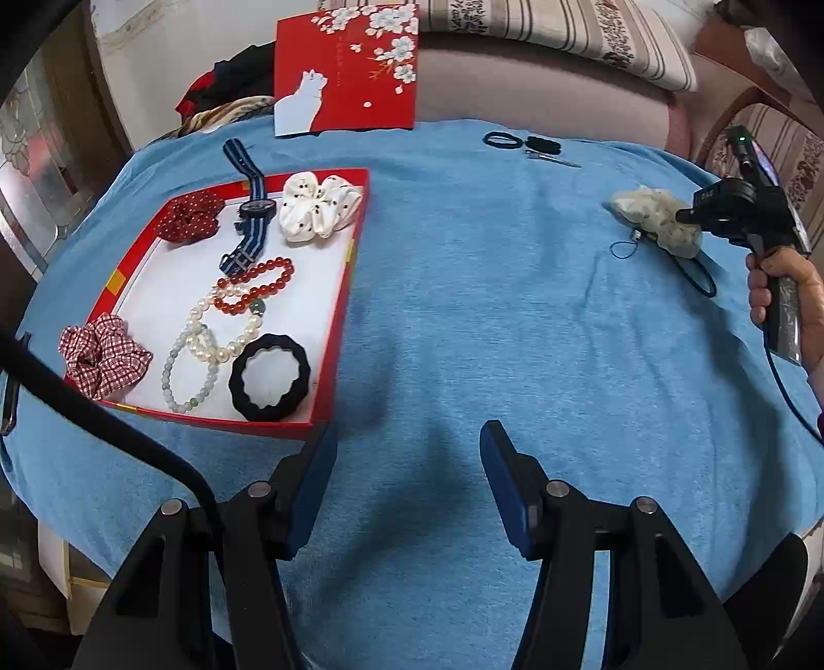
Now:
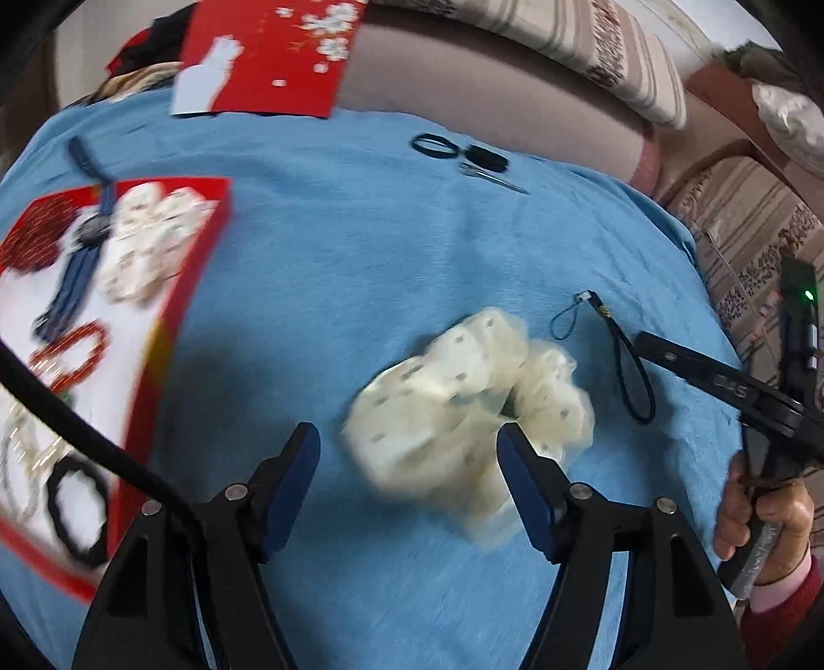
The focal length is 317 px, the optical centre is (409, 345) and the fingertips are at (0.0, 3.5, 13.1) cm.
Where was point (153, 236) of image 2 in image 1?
[335, 195]
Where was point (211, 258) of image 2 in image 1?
[366, 219]
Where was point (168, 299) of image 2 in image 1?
[352, 236]
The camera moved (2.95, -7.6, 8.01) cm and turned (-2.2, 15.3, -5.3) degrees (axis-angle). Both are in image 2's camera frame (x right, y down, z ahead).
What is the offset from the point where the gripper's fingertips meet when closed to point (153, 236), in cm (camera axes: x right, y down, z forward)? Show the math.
Match in image 1: (335, 195)
Lens distortion: too large to triangulate
Estimated depth ≈ 11.7 cm
Right of the camera ≈ -13.3 cm
Down from the camera ≈ -5.6 cm
From the fingertips = (right, down, depth) − fingertips = (-13.3, -5.6, 11.7) − (0.0, 3.5, 13.1) = (-13.3, -9.1, -1.4) cm
Between the fingers? no
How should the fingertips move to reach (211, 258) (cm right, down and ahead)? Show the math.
Match in image 1: (366, 219)
Lens distortion: too large to triangulate
Estimated depth ≈ 17.0 cm
Right of the camera ≈ -12.8 cm
Down from the camera ≈ -5.6 cm
From the fingertips = (right, down, depth) − fingertips = (-12.8, -5.6, 17.0) − (0.0, 3.5, 13.1) = (-12.8, -9.1, 3.9) cm
Between the fingers? no
